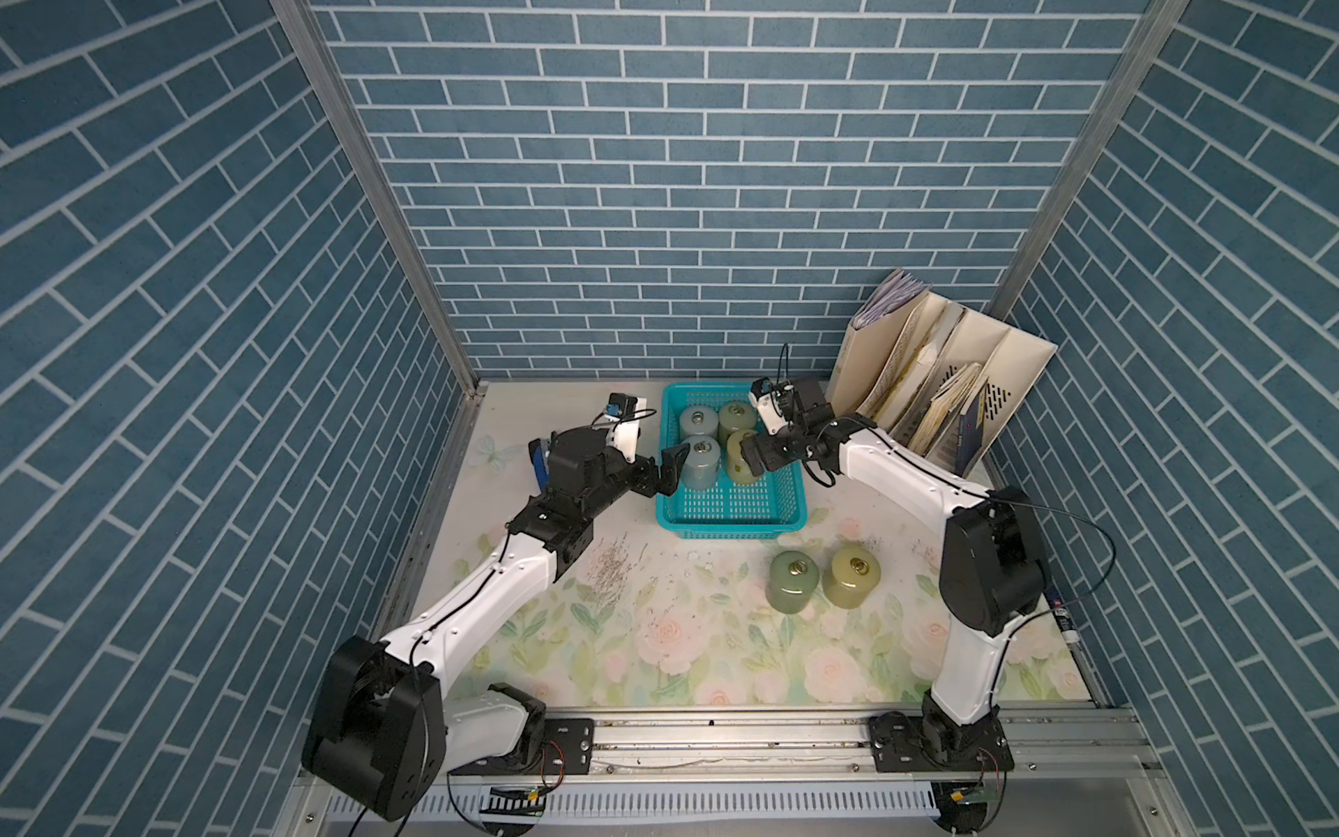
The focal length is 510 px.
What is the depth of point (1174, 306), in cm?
71.3
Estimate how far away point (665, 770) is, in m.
0.743
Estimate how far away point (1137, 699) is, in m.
0.779
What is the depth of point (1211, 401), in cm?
66.0
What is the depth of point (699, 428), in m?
1.037
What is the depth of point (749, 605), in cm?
89.7
